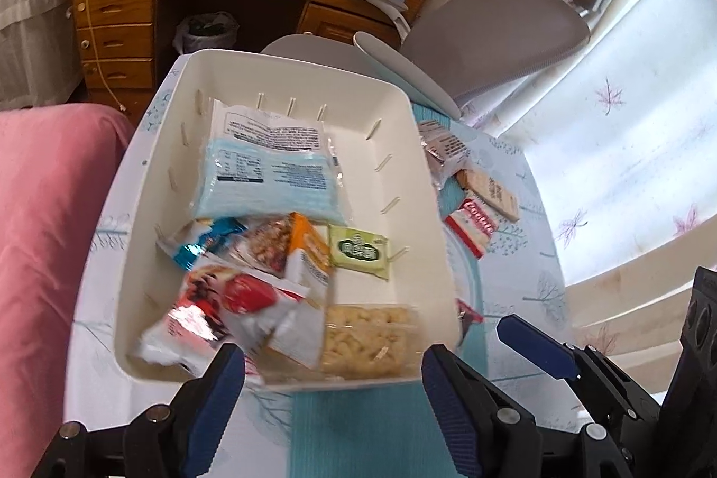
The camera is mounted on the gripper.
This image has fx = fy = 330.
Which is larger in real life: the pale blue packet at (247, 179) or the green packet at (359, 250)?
the pale blue packet
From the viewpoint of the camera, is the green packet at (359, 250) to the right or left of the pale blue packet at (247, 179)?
right
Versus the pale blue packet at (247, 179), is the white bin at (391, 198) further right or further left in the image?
right
